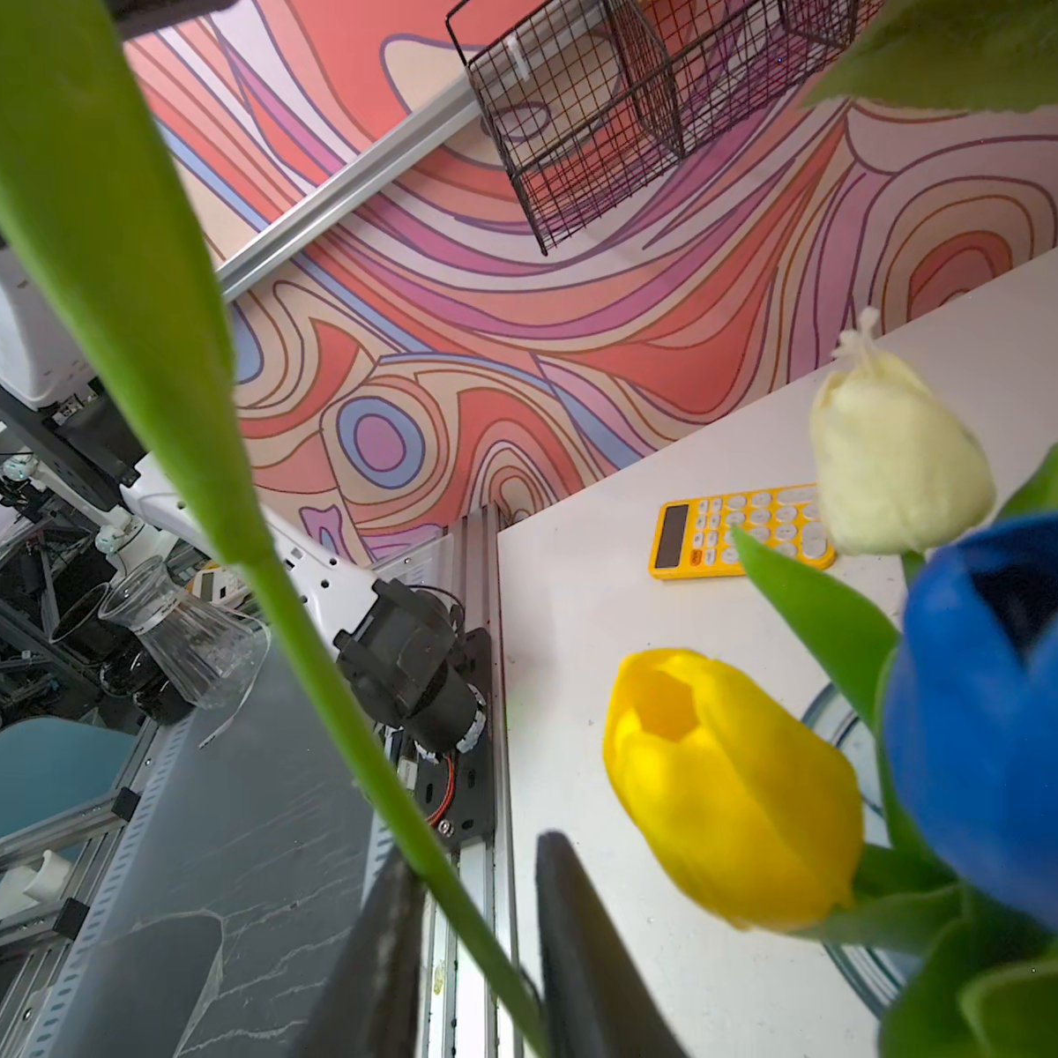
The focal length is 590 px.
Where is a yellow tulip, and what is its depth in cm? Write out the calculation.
Location: (737, 791)
Edge pixels: (665, 869), (791, 716)
Apparent size = √((791 - 665)² + (869 - 716)²) = 198 px
True size ≈ 2.9 cm
Depth = focal length · true size / apparent size = 590 · 2.9 / 198 = 8.6 cm
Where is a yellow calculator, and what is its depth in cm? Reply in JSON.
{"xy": [778, 516], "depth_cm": 48.7}
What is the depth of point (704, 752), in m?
0.083
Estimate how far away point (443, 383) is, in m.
0.683
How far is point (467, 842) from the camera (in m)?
0.447
